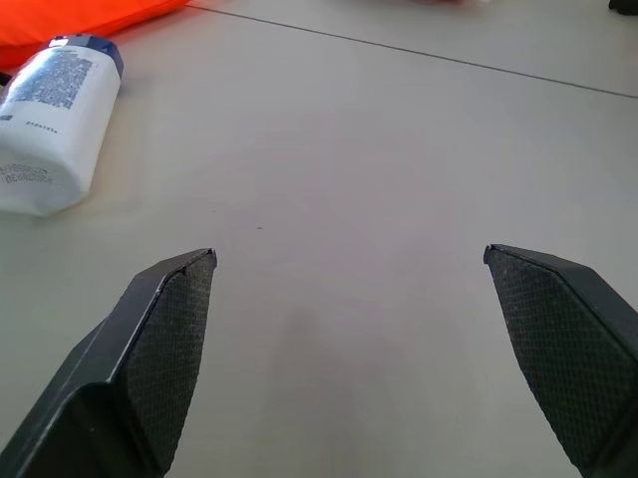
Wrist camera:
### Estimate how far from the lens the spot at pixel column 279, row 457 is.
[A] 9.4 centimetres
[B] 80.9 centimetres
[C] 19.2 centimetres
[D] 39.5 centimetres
[A] 9.4 centimetres

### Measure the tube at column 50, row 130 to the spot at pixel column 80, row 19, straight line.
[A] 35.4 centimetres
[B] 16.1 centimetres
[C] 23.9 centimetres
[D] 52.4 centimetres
[B] 16.1 centimetres

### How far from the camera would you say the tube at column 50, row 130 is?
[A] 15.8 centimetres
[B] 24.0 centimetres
[A] 15.8 centimetres

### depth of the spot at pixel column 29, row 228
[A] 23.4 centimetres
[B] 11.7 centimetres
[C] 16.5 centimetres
[C] 16.5 centimetres

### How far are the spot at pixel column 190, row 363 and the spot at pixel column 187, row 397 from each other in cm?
0.7 centimetres

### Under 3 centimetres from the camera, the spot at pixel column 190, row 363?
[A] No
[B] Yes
[A] No

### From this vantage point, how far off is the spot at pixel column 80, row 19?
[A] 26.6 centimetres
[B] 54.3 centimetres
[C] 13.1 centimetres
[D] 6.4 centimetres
[A] 26.6 centimetres

